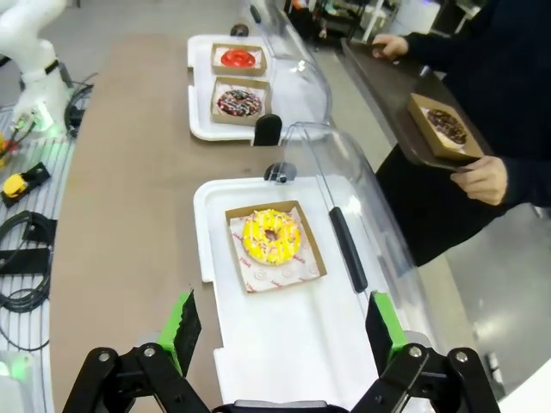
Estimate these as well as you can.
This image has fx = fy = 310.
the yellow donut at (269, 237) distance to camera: 49.8 cm
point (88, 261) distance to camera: 43.2 cm
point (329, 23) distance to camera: 257.4 cm
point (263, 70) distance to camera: 74.5 cm
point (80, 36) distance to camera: 210.1 cm
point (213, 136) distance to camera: 58.5 cm
